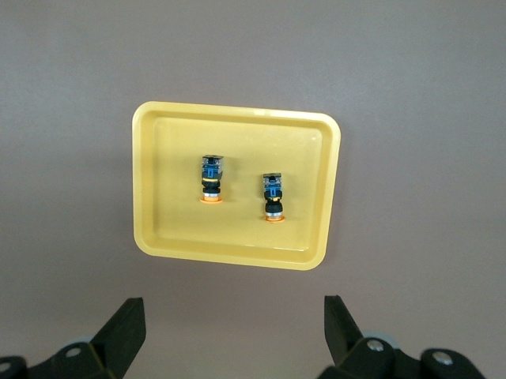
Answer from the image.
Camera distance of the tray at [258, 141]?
I'd say 20.1 inches.
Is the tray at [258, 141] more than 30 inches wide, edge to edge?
no
